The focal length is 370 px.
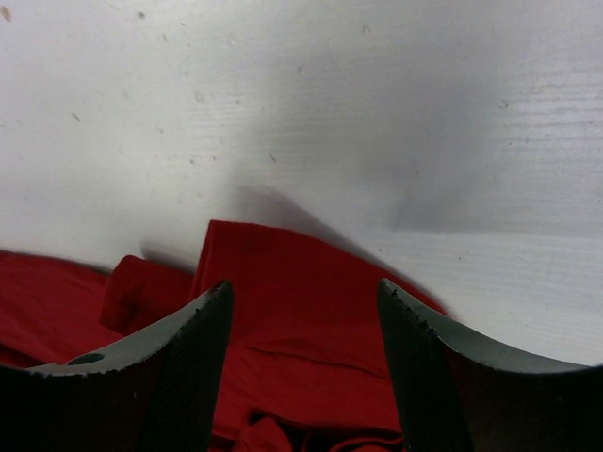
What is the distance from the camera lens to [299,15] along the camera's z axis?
12.2 centimetres

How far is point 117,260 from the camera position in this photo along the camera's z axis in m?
0.255

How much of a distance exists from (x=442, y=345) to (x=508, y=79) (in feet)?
0.285

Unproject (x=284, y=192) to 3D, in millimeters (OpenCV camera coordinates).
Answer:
(-12, -18, 171)

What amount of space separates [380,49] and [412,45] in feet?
0.034

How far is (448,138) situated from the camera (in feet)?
0.434

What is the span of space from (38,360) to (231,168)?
42.8cm

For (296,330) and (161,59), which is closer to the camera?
(161,59)

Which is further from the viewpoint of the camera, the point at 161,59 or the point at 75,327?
the point at 75,327

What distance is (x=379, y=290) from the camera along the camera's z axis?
142 mm

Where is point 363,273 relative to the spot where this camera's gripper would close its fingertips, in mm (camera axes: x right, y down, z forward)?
(28, 3, 33)

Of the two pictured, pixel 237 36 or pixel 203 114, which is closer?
pixel 237 36

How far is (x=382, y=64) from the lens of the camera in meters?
0.123

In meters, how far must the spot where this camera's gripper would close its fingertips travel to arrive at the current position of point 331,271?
0.037

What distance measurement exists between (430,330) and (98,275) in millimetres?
252

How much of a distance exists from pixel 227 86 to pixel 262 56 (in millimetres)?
20

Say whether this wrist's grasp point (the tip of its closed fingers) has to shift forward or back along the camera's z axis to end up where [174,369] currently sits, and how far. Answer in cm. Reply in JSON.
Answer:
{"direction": "back", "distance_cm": 6.9}

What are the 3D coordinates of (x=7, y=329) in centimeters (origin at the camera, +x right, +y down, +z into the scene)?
(-33.6, 10.8, 40.7)

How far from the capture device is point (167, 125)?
0.168 m

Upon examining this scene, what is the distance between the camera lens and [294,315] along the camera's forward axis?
0.644ft

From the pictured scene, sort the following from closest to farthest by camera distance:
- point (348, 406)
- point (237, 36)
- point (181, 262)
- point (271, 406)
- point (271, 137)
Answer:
point (237, 36)
point (271, 137)
point (181, 262)
point (348, 406)
point (271, 406)

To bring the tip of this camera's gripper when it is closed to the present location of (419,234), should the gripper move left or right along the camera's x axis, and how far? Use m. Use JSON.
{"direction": "right", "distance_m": 0.050}

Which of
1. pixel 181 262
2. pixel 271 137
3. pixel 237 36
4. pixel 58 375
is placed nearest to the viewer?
pixel 58 375

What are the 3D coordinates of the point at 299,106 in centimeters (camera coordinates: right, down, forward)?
(-0.4, -4.8, 14.2)

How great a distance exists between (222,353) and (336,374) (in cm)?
14.2

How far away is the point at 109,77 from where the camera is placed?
0.162m

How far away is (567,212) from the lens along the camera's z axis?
135 millimetres
